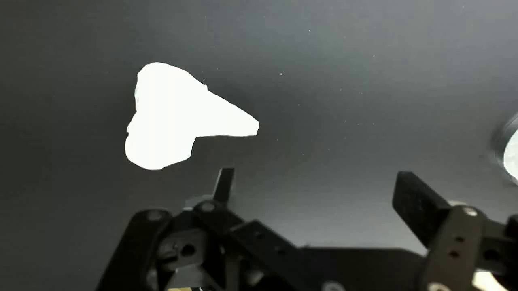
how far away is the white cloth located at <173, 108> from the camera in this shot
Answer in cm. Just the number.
46.9
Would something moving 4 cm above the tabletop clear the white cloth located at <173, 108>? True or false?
True.
